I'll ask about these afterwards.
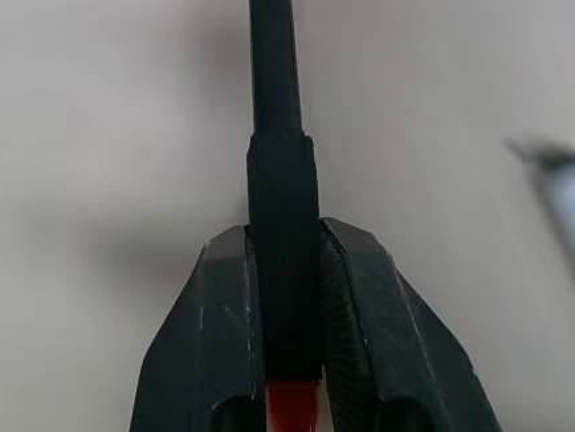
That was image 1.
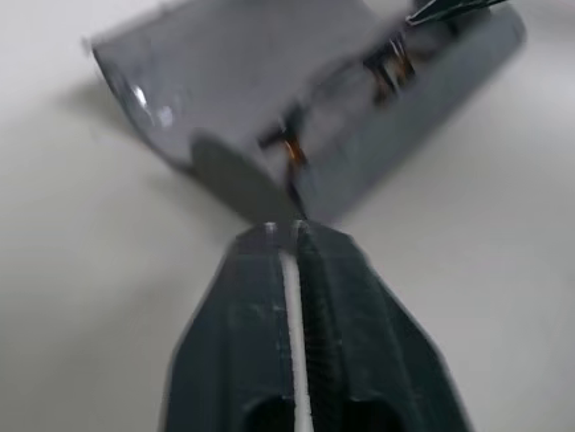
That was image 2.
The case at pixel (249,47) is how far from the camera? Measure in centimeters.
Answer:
Somewhere near 23.7 centimeters.
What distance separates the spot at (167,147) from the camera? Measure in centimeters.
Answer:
It's 20.2 centimeters away.
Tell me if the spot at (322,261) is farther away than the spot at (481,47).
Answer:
No.
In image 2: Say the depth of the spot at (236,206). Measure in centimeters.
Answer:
18.4 centimeters.
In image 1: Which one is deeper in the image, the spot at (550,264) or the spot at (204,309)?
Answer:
The farther one is the spot at (550,264).
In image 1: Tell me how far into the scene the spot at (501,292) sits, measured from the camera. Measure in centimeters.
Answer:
About 10.0 centimeters.
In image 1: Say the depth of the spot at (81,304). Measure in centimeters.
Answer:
Close to 10.2 centimeters.
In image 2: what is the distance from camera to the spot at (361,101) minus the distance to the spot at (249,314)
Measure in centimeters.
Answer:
About 12.5 centimeters further away.
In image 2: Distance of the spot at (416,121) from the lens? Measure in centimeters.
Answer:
About 19.9 centimeters from the camera.
